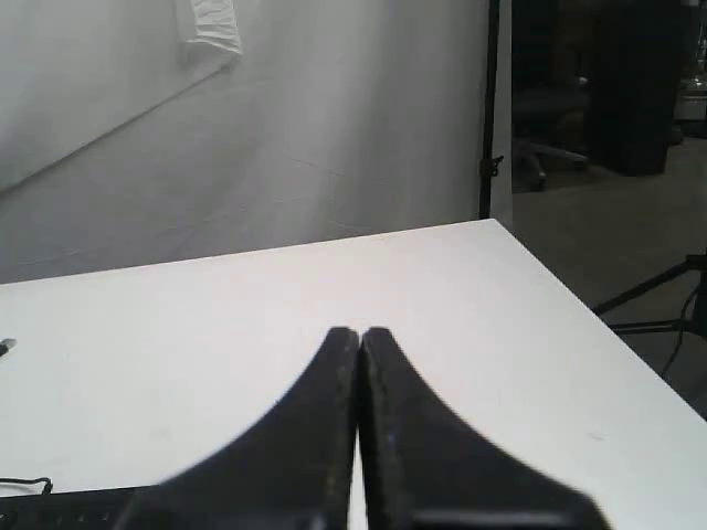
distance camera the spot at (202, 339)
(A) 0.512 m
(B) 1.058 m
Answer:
A
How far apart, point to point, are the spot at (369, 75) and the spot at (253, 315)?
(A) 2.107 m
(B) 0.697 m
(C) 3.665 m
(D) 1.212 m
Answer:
B
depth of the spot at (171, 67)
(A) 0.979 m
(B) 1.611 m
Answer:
A
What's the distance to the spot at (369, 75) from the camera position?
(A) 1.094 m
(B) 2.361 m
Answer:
A
